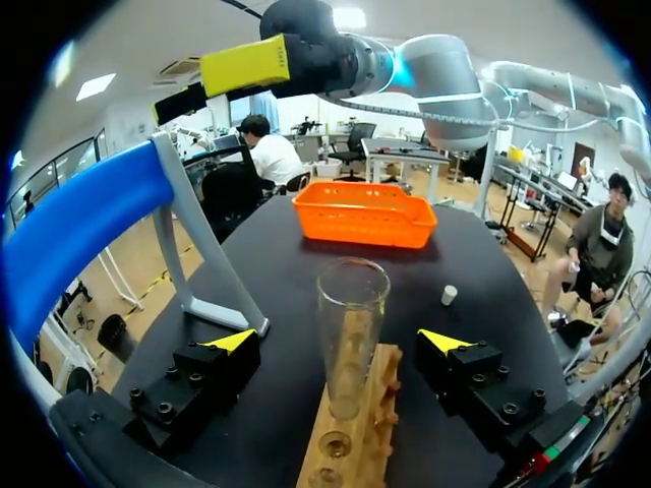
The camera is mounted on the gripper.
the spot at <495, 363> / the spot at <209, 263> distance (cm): 25
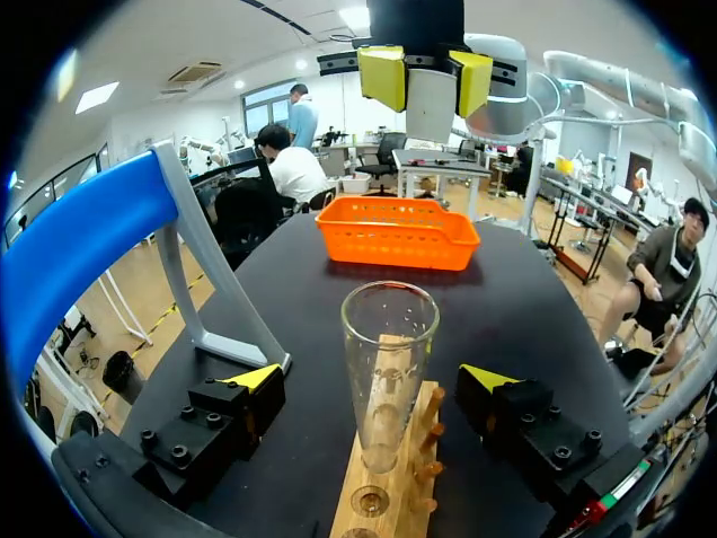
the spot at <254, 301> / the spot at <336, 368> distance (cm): 20
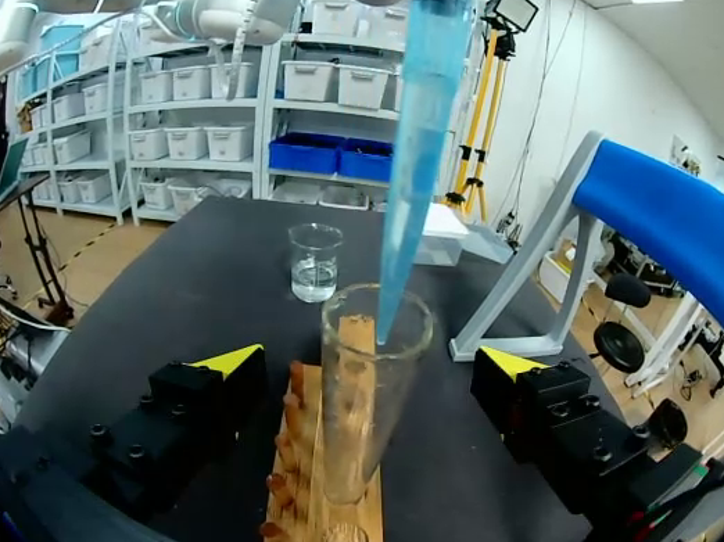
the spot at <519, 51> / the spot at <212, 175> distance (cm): 262
